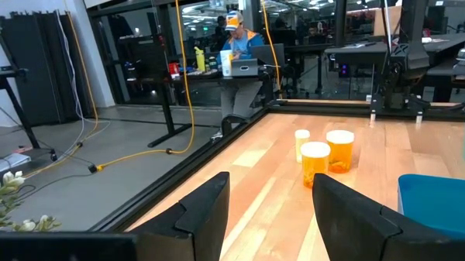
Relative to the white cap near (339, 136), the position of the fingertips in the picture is lower.
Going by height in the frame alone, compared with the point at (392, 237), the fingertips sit higher.
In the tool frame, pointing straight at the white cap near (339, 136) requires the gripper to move down.
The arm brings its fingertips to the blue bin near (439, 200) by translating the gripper 21.3 centimeters right, 11.0 centimeters down and 15.6 centimeters forward.
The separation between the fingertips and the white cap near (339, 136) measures 35.0 centimeters.
